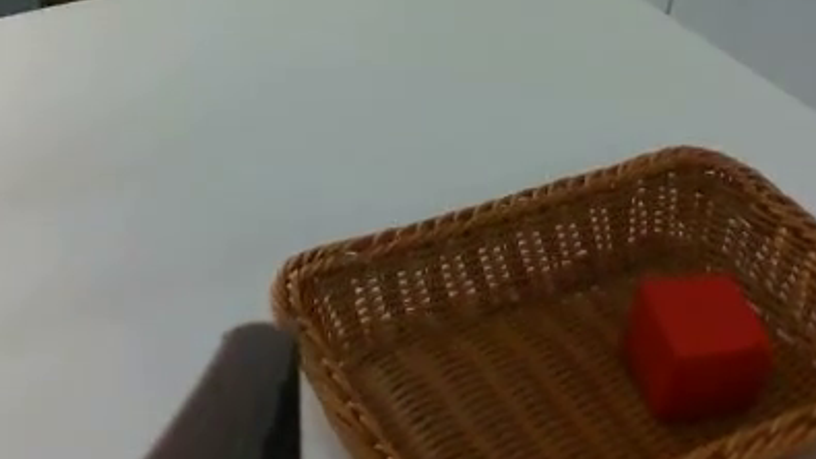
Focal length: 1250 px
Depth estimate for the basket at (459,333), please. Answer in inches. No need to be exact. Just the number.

26

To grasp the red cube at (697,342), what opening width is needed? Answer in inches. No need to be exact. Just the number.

3

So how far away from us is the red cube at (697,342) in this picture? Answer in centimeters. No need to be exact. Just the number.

59

